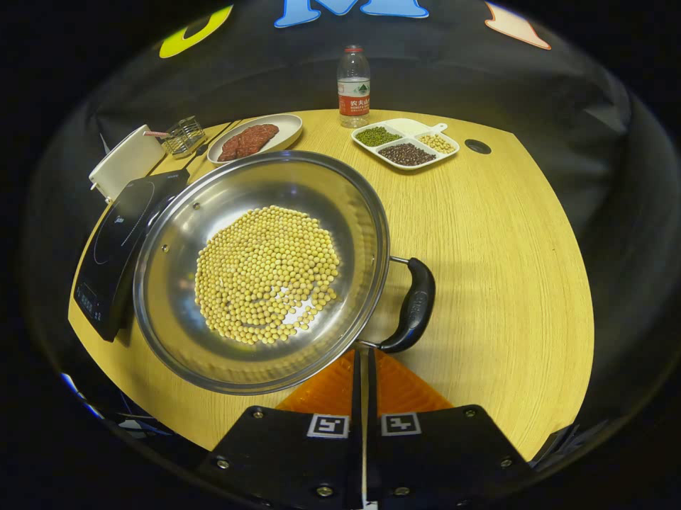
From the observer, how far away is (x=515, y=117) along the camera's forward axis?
330mm

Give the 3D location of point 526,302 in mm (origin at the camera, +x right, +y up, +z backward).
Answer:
(209, -60, -191)

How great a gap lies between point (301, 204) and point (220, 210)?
11.0 centimetres

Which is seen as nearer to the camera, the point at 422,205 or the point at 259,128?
the point at 422,205

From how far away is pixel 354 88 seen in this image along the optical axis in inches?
12.22

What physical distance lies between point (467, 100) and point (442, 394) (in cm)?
62.4

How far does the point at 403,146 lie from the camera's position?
328mm

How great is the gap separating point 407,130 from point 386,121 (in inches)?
2.11

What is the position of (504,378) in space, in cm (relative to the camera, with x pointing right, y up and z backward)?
(16.1, -14.2, -15.2)

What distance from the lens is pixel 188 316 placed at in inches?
7.99

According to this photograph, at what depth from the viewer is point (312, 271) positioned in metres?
0.224

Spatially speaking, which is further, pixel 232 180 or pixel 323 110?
pixel 323 110

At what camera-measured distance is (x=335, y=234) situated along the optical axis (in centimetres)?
23.4

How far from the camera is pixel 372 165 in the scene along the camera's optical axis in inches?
12.92

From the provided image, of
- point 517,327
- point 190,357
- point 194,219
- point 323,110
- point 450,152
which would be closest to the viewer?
point 190,357

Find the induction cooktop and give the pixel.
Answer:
[118,248]

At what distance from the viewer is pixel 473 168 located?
1.001 feet

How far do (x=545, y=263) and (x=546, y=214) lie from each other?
111mm
